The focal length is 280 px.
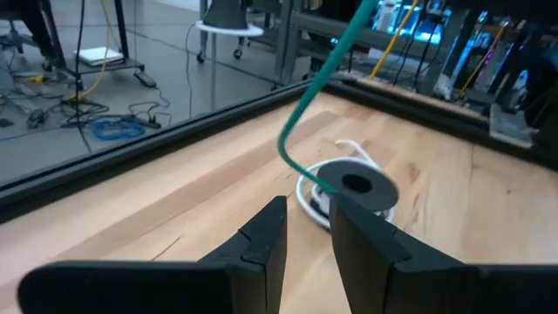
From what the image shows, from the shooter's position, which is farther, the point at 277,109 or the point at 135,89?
the point at 135,89

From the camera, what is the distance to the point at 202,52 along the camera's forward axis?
10.400 feet

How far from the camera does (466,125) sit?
1.430 ft

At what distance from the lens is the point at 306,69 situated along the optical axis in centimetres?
298.4

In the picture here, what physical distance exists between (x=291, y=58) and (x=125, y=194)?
94.18 inches

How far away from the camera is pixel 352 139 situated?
0.382 m

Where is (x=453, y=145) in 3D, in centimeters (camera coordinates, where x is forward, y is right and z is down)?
(40.7, 25.1, -2.1)

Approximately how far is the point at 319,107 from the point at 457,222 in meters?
0.266

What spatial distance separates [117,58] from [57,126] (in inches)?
37.05

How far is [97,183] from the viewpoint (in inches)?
9.35

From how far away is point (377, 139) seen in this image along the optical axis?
0.392m

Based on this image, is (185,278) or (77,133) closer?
(185,278)

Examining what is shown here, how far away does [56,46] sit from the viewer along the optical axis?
2221mm

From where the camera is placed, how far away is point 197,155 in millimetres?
297

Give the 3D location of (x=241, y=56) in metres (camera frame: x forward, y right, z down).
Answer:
(3.526, -0.503, -1.296)

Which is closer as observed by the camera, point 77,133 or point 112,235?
point 112,235

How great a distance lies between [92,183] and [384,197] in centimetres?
24.0
